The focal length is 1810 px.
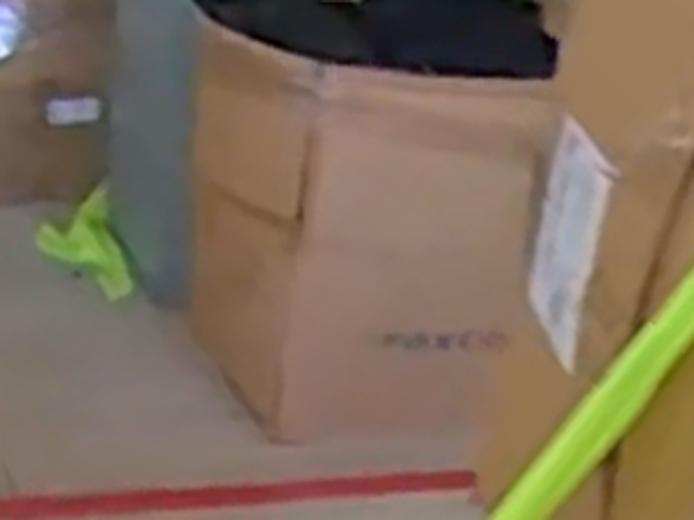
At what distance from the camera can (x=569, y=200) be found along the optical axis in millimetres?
848

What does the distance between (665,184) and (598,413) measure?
10.1 cm

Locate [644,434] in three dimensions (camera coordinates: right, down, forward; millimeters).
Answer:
(117, 68, 717)

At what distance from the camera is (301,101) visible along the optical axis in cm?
256.9

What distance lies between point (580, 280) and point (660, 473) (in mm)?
139

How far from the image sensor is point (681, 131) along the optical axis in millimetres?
728

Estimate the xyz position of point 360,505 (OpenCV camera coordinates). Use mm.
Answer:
(17, 311, 2305)

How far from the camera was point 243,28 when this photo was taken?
2.694 metres

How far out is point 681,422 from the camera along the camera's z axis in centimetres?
69.6

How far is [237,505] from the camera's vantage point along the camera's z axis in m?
2.342

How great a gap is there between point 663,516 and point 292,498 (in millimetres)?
1664

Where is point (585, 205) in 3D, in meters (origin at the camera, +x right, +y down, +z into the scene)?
(0.108, -0.025, 0.825)

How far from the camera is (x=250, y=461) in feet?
8.860

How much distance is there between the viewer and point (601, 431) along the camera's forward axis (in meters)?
0.704

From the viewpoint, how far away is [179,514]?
7.671 ft

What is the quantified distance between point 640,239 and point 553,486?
110mm

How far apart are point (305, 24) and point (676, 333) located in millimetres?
2117
